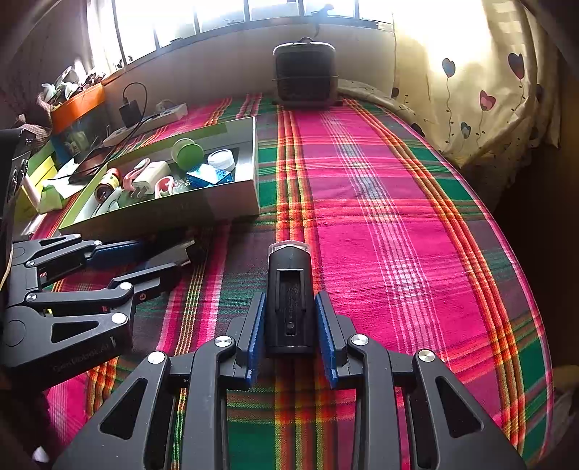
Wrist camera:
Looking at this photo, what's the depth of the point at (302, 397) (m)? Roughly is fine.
0.09 m.
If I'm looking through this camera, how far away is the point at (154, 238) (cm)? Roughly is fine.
17 cm.
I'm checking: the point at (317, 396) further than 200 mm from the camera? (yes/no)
No.
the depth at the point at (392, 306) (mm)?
121 mm.
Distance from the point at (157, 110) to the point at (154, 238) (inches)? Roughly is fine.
18 in.
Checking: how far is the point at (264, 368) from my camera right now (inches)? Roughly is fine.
4 in.
